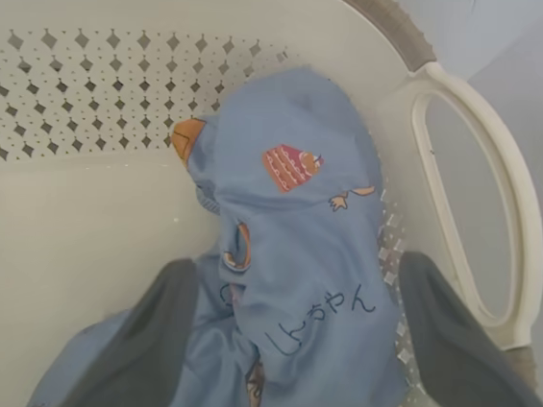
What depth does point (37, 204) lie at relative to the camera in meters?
0.281

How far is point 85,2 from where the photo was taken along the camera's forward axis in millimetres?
204

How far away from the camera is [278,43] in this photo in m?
0.221

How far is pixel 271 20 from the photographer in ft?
0.698

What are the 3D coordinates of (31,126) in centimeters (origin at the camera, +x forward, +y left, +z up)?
(26.2, 12.7, 4.1)

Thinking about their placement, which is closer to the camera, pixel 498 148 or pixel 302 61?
pixel 498 148

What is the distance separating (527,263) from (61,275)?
9.35 inches

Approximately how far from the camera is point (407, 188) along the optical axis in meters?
0.191

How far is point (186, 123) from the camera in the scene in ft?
0.918

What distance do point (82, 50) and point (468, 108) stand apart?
175 mm

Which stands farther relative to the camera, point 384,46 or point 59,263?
point 59,263

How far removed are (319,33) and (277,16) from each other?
20 millimetres

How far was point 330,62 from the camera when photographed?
211 mm

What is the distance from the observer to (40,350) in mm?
255

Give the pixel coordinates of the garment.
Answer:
[298,270]

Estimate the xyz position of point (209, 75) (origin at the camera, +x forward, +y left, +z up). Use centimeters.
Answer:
(25.0, 3.1, 6.6)

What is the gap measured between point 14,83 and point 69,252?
0.312 ft
